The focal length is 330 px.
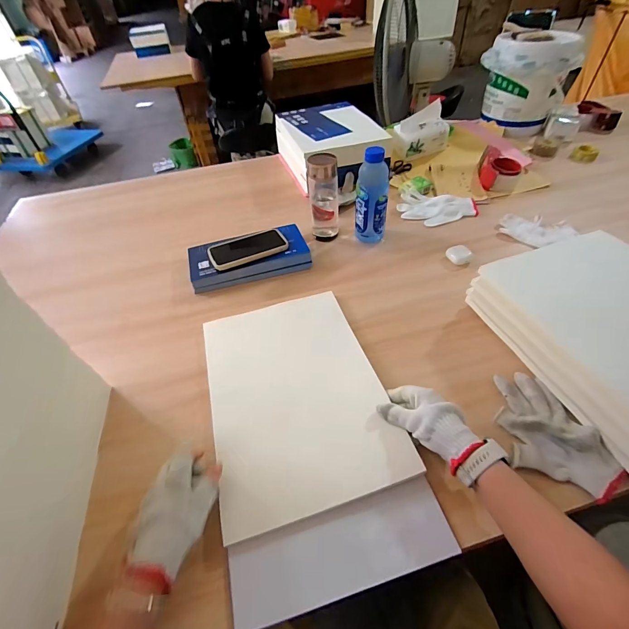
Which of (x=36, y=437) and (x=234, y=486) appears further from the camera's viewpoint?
(x=234, y=486)

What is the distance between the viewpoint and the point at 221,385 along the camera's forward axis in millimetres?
536

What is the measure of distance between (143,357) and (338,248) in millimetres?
475

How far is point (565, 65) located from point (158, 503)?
4.785 feet

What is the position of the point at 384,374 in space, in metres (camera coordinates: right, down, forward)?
(0.118, 0.102, 0.558)

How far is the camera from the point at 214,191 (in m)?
0.995

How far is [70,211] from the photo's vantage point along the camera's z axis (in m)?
0.929

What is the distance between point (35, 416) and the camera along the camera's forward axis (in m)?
0.358

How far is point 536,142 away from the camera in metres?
1.062

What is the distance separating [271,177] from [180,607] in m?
1.020

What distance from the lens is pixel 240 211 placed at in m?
0.925

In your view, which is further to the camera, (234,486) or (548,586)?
(234,486)

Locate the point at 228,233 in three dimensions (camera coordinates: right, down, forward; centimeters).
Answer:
(-22.4, -21.1, 86.6)

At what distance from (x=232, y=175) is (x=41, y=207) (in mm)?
539

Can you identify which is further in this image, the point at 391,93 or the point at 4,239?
the point at 391,93

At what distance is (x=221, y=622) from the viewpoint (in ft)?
1.154

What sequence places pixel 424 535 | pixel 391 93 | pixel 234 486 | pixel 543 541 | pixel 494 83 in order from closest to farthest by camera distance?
pixel 543 541 < pixel 424 535 < pixel 234 486 < pixel 494 83 < pixel 391 93

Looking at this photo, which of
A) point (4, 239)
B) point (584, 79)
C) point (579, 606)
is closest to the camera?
point (579, 606)

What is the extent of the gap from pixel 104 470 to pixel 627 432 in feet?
2.211

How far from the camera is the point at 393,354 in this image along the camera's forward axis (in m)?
0.585

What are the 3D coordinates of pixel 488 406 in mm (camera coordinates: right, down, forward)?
(259, 137, 494)

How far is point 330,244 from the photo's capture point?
0.804 meters

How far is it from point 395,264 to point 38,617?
733 mm
